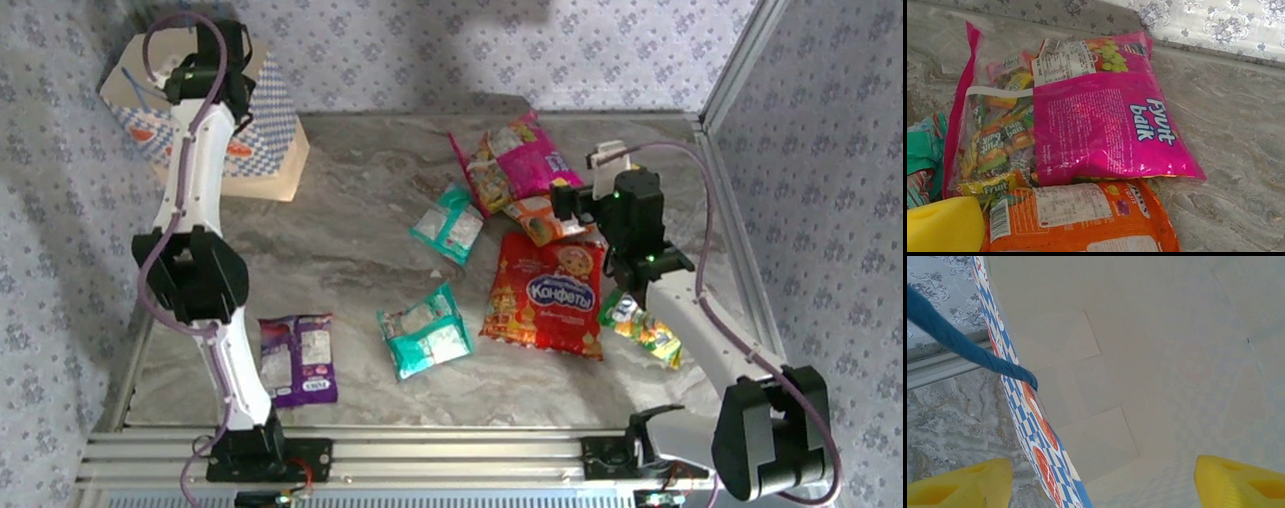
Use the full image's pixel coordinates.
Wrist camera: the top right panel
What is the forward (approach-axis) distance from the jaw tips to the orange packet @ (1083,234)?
Roughly 11 cm.
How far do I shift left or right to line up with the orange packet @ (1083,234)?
It's 5 cm to the left.
